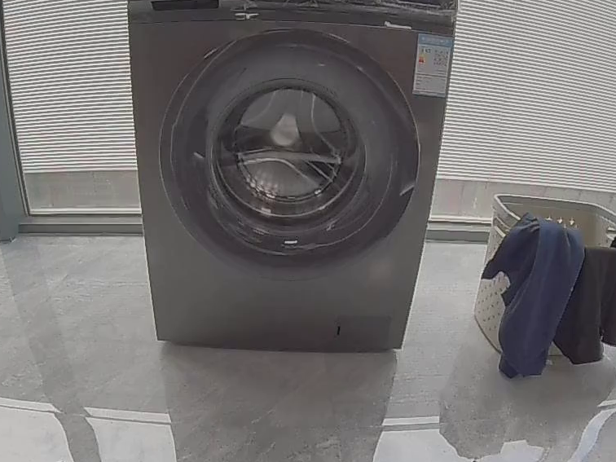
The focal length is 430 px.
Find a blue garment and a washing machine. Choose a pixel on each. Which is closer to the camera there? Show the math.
Blue garment: at (542, 264), depth ~ 78.7 cm
Washing machine: at (287, 77), depth ~ 70.2 cm
Comparison: 70.2 < 78.7
Closer to the camera: washing machine
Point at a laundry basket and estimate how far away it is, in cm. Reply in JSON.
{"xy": [596, 225], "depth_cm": 99.9}
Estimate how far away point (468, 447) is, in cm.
73.1
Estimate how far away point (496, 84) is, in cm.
141.3
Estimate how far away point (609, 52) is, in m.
1.31
